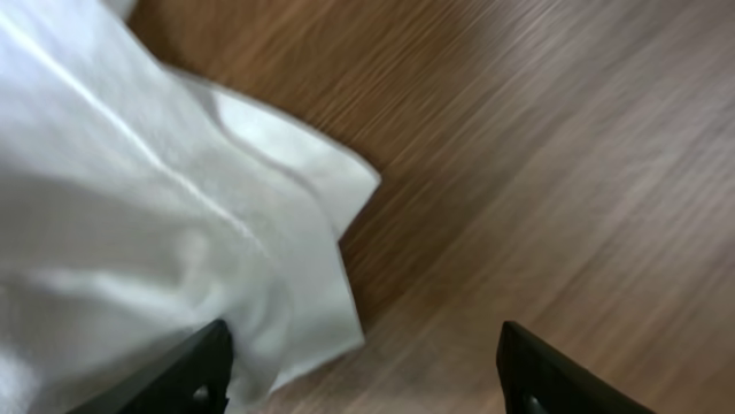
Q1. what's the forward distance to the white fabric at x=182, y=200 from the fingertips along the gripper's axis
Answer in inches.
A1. about 1.2 inches

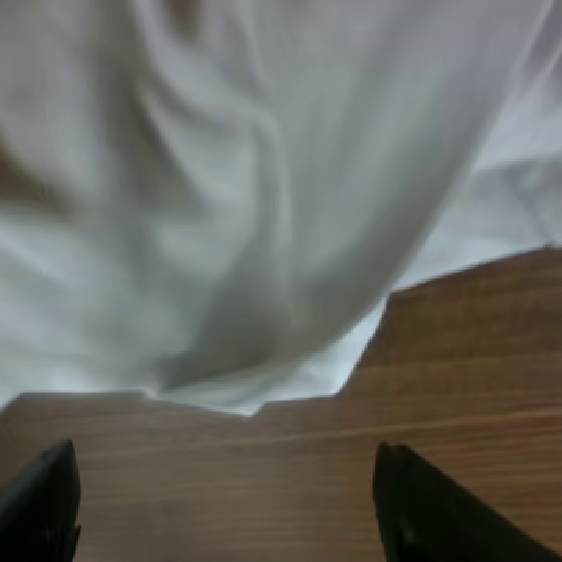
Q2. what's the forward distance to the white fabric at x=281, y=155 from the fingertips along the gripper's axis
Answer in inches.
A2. about 1.5 inches

